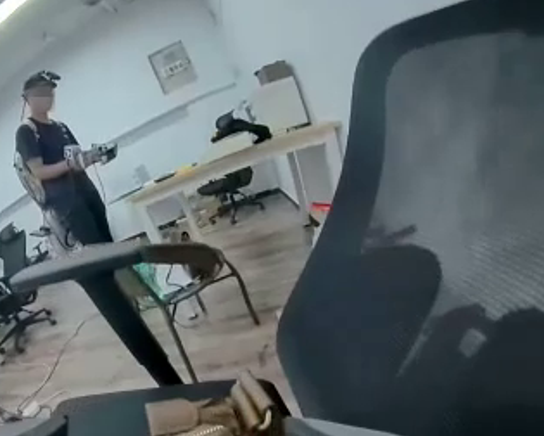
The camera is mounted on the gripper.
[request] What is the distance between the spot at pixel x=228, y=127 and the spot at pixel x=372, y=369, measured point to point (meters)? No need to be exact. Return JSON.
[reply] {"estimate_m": 1.12}
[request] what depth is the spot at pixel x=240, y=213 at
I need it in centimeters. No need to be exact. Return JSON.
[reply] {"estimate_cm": 308}
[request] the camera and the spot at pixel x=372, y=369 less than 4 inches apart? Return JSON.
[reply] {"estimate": false}
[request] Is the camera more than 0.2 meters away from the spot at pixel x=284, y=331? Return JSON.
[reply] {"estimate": true}
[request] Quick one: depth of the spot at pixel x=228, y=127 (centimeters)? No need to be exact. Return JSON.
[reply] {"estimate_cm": 117}
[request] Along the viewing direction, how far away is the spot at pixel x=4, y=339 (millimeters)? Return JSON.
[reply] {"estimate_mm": 1392}
